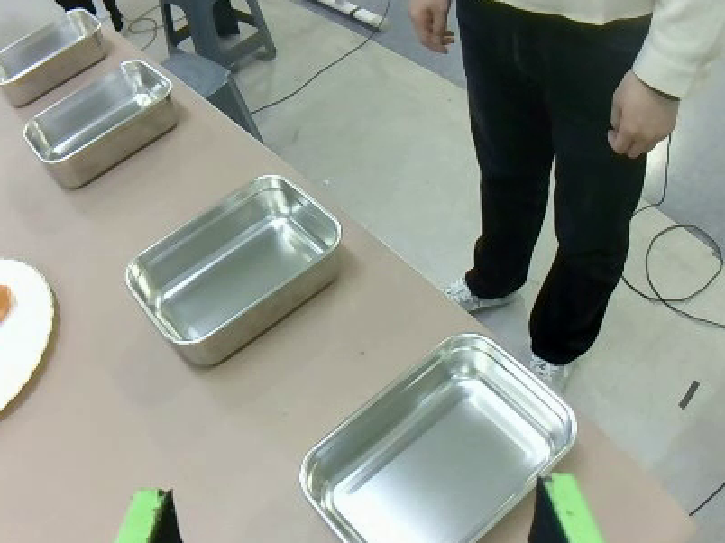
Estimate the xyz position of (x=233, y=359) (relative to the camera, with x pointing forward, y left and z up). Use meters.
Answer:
(0.568, 0.115, -0.078)

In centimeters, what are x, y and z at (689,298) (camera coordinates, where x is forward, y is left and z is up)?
(158.9, -87.4, -5.9)

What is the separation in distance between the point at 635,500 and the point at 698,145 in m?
1.855

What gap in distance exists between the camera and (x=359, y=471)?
48.4cm

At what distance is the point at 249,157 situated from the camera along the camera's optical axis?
734 mm

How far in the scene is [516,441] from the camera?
0.491 m

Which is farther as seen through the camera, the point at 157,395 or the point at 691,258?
the point at 691,258

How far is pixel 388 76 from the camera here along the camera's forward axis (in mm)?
2347

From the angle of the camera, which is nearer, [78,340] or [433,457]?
[433,457]

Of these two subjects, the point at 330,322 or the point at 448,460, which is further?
the point at 330,322

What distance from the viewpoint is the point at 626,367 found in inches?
58.88

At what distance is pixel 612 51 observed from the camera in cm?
78.7

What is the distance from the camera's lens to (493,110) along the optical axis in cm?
112.0

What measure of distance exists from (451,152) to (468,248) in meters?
0.401

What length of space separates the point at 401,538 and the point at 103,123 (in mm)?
649

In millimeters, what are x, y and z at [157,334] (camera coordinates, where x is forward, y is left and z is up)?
(594, 194, -59)

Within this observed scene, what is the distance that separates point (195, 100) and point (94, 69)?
0.221 m

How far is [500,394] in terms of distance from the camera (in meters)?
0.499

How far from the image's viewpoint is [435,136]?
6.934 ft

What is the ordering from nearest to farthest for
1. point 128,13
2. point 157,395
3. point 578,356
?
point 157,395 → point 578,356 → point 128,13

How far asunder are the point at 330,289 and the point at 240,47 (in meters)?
1.990

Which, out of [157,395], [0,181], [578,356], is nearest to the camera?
[157,395]

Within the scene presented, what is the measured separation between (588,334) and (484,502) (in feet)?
3.305
